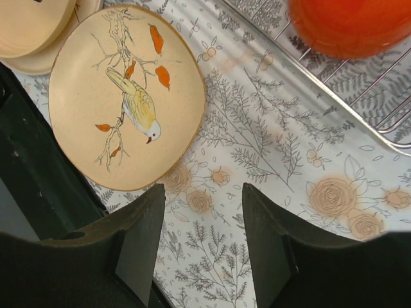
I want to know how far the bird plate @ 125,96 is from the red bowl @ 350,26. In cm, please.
My estimate is 23.3 cm.
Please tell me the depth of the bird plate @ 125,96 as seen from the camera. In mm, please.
Estimated at 298 mm.
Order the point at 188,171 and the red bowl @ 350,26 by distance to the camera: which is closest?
The red bowl @ 350,26 is closest.
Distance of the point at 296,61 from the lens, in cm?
I'd estimate 24.8 cm.
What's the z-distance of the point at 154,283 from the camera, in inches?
12.8 in.
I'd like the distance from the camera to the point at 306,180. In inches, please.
Its depth is about 10.1 in.
